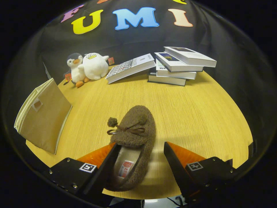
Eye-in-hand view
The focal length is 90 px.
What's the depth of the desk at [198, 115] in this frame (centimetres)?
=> 25.4 cm
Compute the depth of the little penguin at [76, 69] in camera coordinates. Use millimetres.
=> 432 mm
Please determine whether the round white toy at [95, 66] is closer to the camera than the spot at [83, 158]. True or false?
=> False
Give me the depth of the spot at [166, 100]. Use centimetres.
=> 31.7 cm
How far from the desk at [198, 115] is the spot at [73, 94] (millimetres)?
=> 609 mm
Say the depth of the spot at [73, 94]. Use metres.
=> 0.450 m
